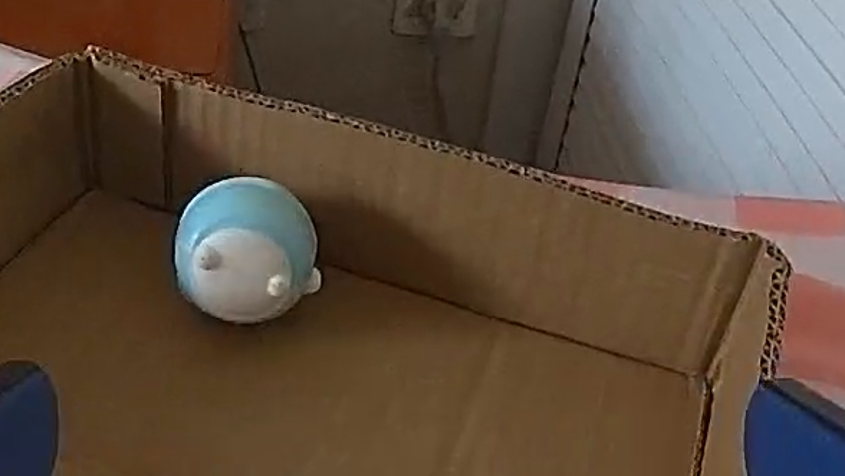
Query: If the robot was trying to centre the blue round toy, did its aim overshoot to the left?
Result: no
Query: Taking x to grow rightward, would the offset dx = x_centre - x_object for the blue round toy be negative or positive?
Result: positive
